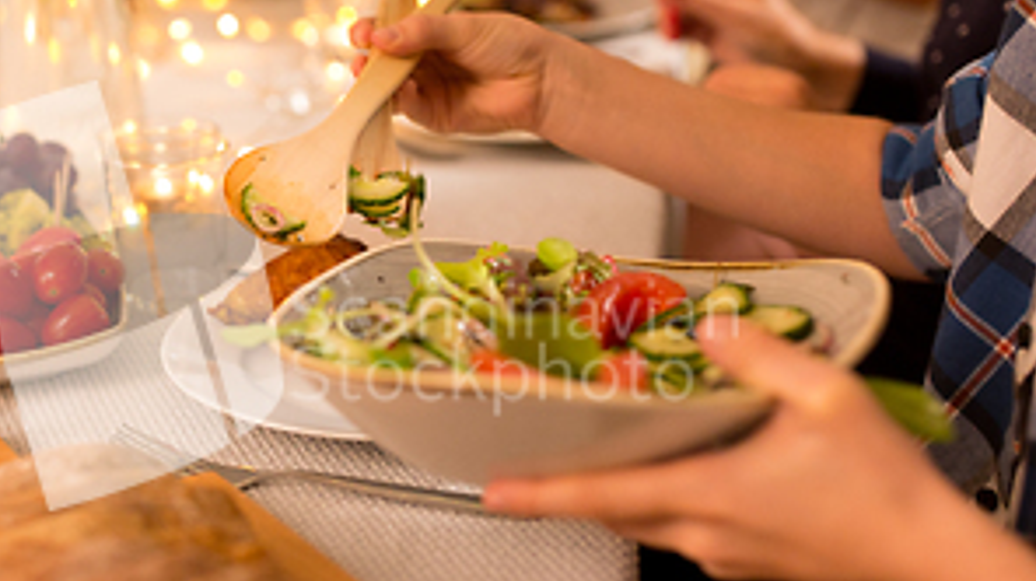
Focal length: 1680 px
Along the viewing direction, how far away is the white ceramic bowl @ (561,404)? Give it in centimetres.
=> Estimated at 58.9cm.
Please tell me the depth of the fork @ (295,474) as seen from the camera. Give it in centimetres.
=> 71.9cm from the camera.
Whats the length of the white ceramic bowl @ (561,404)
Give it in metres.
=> I'd guess 0.208m.
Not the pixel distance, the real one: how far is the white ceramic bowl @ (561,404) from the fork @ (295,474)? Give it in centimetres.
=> approx 16.4cm
